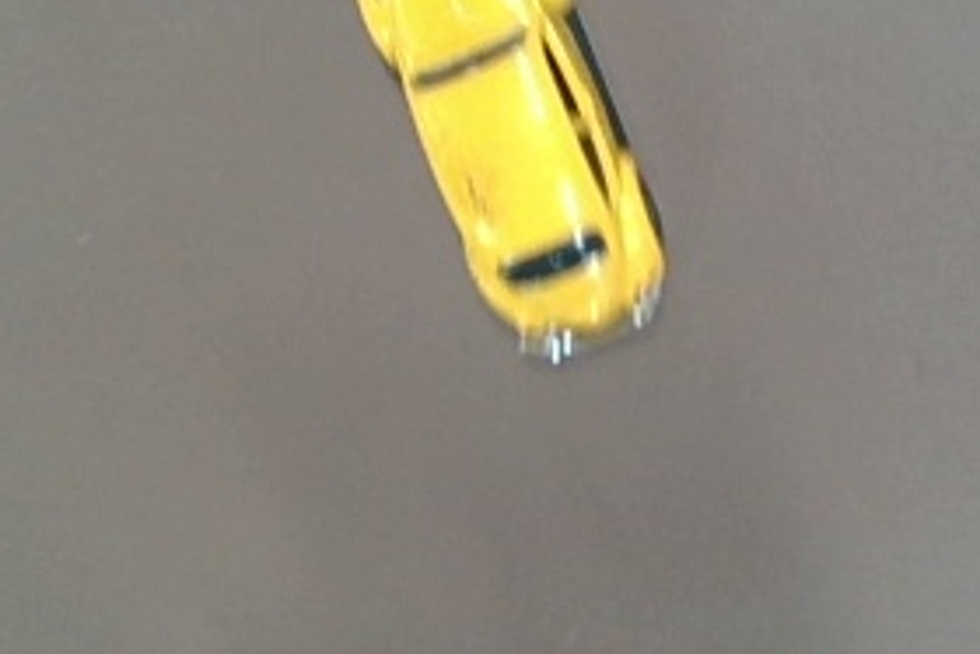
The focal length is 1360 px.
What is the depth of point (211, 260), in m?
0.347
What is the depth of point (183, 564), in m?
0.366
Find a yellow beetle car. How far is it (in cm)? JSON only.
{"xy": [467, 5], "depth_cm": 29.6}
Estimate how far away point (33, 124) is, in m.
0.347
